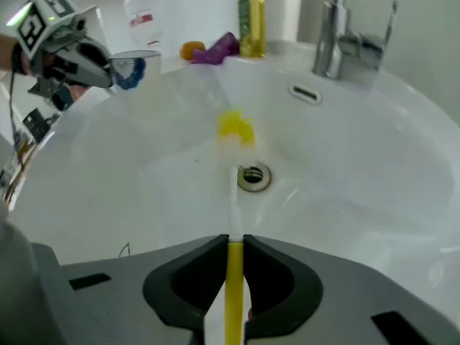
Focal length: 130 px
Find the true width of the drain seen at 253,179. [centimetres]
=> 5.4 cm, roughly.
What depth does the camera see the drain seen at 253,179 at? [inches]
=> It's 8.8 in away.
